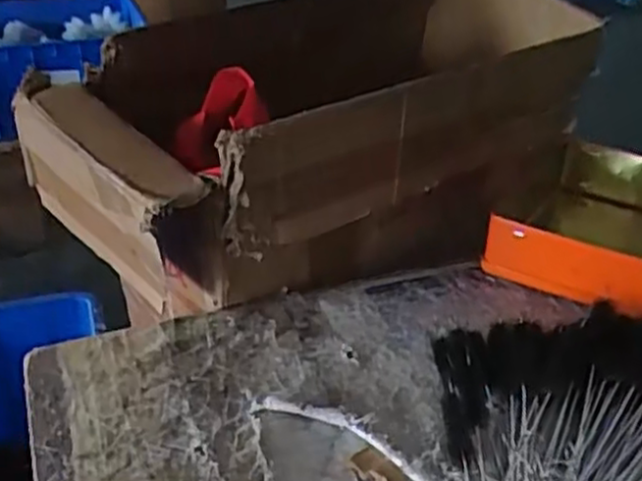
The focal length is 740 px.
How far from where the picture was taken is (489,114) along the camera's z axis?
716 mm

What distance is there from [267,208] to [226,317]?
4.65 inches

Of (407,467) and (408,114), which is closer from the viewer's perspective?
(407,467)

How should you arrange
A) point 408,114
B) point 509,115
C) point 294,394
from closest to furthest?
1. point 294,394
2. point 408,114
3. point 509,115

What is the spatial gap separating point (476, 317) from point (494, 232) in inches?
3.61

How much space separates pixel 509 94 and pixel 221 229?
1.027 ft

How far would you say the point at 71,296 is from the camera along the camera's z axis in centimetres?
103.6

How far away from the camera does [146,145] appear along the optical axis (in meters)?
0.633

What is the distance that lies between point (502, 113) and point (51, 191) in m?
0.450

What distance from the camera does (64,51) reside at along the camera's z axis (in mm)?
1868

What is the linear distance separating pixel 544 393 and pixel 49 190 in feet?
1.638

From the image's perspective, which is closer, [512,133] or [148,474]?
[148,474]

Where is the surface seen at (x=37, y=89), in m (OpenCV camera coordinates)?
(-0.261, -0.139, 0.683)

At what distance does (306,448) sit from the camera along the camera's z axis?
0.542 m

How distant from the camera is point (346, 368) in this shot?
61.6 centimetres

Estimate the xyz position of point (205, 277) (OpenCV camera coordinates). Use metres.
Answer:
(-0.105, 0.033, 0.672)

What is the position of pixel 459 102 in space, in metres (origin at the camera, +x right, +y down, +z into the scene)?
(0.129, -0.128, 0.684)

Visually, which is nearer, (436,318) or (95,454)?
(95,454)

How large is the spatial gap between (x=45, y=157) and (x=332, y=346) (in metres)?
0.324

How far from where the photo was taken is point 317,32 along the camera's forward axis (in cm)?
76.9

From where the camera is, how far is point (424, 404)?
0.578 metres

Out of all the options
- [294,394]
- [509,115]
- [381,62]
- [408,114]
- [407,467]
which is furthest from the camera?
[381,62]

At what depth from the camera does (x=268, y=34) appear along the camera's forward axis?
74.7 centimetres
